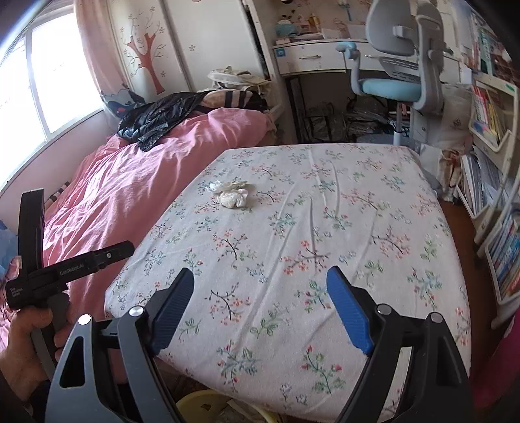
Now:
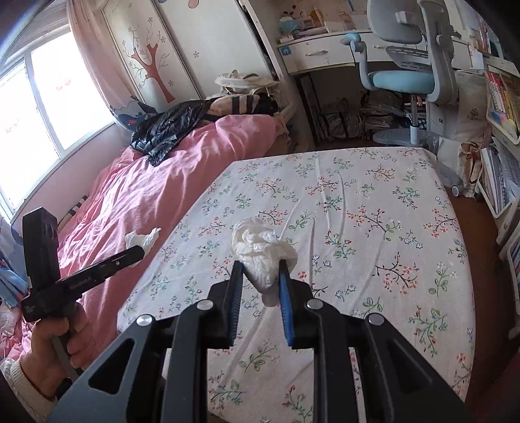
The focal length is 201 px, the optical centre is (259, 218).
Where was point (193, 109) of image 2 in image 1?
[186, 100]
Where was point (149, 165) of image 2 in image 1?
[139, 150]
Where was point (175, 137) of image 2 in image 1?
[166, 125]
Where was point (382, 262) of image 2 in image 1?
[376, 233]
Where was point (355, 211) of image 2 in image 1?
[348, 192]
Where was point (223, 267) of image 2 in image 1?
[223, 239]
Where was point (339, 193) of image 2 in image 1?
[332, 178]
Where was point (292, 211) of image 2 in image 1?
[289, 192]
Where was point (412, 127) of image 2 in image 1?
[395, 133]
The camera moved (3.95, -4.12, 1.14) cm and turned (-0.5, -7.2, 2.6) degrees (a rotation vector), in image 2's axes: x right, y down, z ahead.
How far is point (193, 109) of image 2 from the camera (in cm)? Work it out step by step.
Match in image 1: (186, 100)
Lens distortion: too large to triangulate
Estimated depth ≈ 79.0 cm
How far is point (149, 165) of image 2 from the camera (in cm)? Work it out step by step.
Match in image 1: (139, 150)
Lens distortion: too large to triangulate
Estimated depth ≈ 70.8 cm
